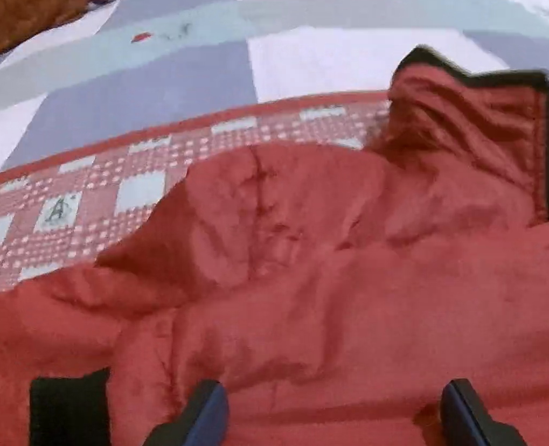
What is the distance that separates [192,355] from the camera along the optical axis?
0.111m

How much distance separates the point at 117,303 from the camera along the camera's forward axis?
5.59 inches

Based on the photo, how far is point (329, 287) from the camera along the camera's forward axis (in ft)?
0.391

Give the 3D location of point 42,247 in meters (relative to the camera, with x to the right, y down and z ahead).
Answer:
(-0.149, 0.010, 0.183)

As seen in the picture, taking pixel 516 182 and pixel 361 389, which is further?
pixel 516 182

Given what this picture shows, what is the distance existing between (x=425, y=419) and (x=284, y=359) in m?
0.052

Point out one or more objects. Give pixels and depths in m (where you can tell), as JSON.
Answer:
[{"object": "large red padded jacket", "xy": [387, 291]}, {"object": "red-and-white checked cover", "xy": [36, 216], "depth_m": 0.203}]

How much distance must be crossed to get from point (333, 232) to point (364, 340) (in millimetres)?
47

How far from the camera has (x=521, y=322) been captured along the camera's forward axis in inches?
3.88

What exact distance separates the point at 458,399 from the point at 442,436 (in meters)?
0.017

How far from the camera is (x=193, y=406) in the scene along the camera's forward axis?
8.7 centimetres

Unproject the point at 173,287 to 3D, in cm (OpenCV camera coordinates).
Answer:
(-4.3, 2.6, 13.7)

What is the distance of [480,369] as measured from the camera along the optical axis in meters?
0.095

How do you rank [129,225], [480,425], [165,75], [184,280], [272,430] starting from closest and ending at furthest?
[480,425], [272,430], [184,280], [129,225], [165,75]

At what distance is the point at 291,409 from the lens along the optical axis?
3.93 inches

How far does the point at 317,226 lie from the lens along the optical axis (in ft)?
0.457

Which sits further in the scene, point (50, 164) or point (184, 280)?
point (50, 164)
